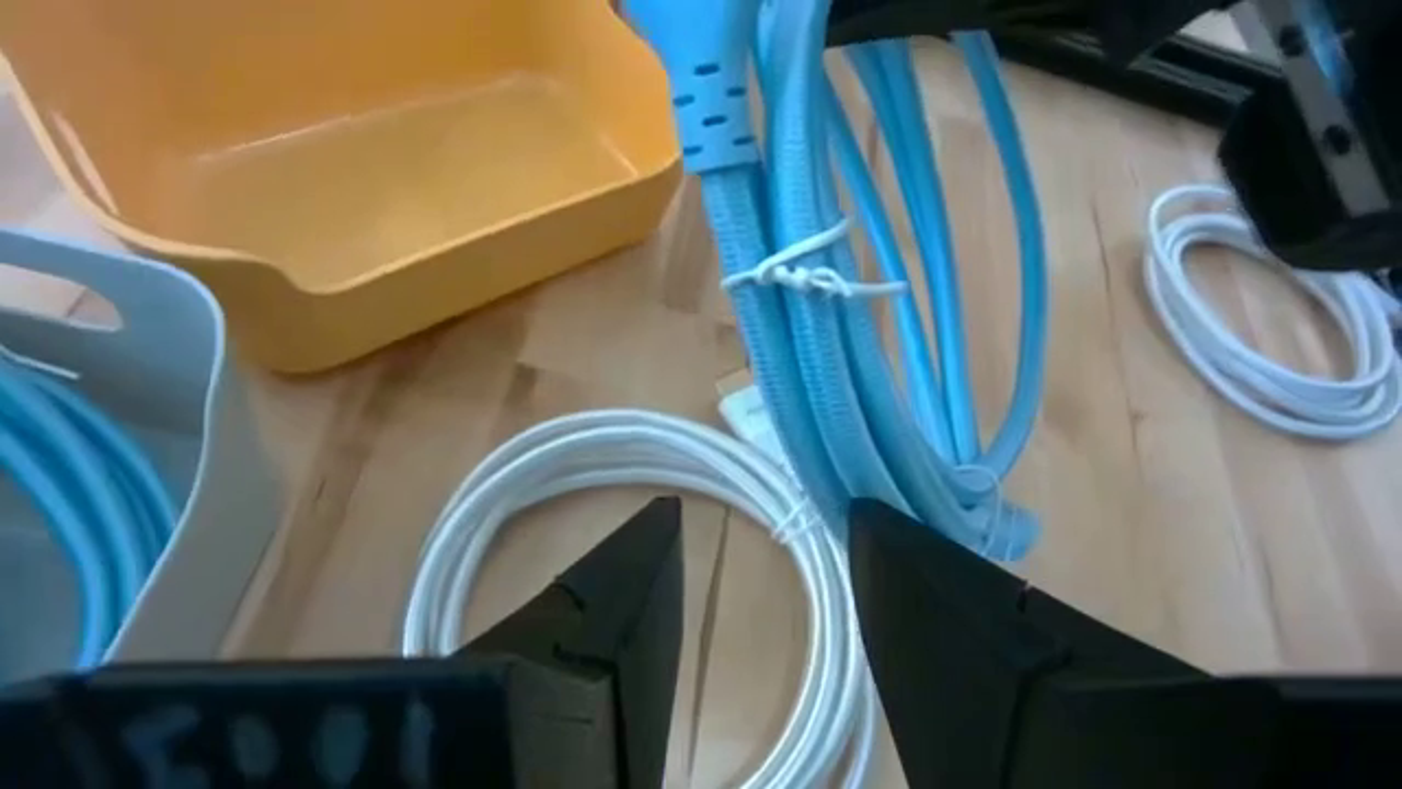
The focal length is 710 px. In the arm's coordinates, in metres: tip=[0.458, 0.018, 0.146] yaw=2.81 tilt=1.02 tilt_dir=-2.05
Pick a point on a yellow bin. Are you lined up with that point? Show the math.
Yellow bin: at (377, 156)
Where the gripper would land if lowered vertically: (643, 728)
Error right in the picture ≈ -0.130 m
Error up in the picture ≈ 0.217 m
Picture right, in the arm's axes = (cos(yaw), sin(yaw)) = (cos(2.81), sin(2.81)) = (-0.946, 0.326)
Picture up, in the arm's axes = (-sin(yaw), cos(yaw)) = (-0.326, -0.946)
Move = error right × picture right + error up × picture up = -0.130 × (-0.946, 0.326) + 0.217 × (-0.326, -0.946) = (0.052, -0.248) m
Goal = tip + move = (0.458, 0.018) + (0.052, -0.248) = (0.510, -0.230) m
Distance to move = √(0.052² + (-0.248)²) = 0.253 m
Lined up (within 0.02 m)? 0.253 ≥ 0.02, so no
